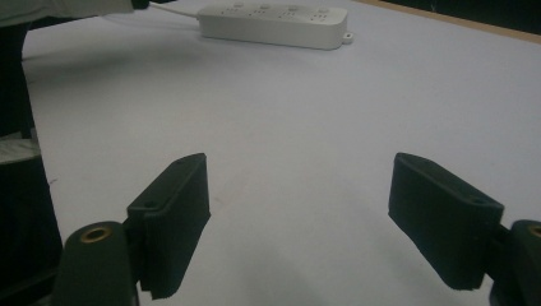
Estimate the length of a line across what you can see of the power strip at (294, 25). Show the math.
True size ≈ 20.1 cm
Edge pixels: (198, 19), (347, 29)
Size in the image = sqrt((347 - 198)^2 + (29 - 19)^2) = 149 px
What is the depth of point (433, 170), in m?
0.087
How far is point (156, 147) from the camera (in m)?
0.222
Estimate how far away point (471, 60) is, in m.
0.311
